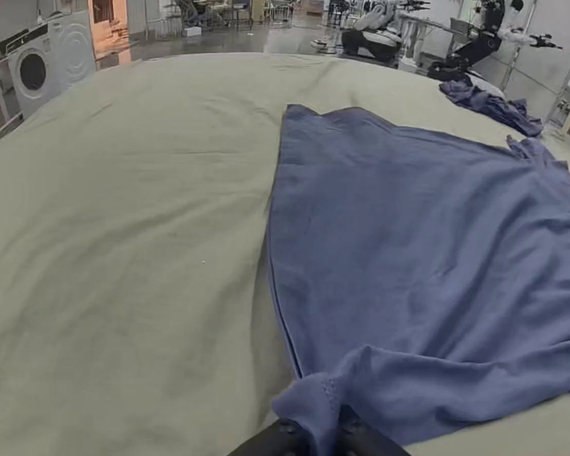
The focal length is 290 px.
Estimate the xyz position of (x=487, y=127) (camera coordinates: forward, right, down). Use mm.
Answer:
(537, 445, -253)

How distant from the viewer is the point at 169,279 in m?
0.246

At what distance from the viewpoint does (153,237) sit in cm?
29.1

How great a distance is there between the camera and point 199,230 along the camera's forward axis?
11.39 inches

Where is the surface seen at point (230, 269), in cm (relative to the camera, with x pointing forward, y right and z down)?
(24.5, -4.7, 3.4)

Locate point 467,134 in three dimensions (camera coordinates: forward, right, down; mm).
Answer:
(483, 348, -200)

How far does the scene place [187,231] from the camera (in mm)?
289

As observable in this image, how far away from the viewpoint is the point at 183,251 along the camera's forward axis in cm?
27.2

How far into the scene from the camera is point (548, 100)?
1.998m

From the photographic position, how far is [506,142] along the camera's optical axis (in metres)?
0.486

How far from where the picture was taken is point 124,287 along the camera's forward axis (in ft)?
0.797

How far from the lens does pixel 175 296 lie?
0.231m
